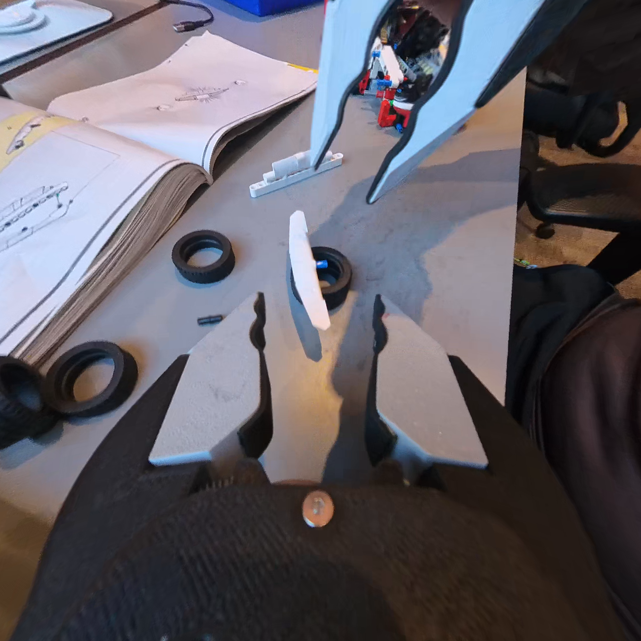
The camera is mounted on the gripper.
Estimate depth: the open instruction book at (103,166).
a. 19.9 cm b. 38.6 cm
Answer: a
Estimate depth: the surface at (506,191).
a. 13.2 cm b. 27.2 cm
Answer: b
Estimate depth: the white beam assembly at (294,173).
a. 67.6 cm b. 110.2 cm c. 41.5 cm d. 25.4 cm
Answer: d
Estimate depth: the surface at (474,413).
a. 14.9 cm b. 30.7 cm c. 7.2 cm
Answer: c
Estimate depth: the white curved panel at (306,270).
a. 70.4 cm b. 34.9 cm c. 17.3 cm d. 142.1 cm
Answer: c
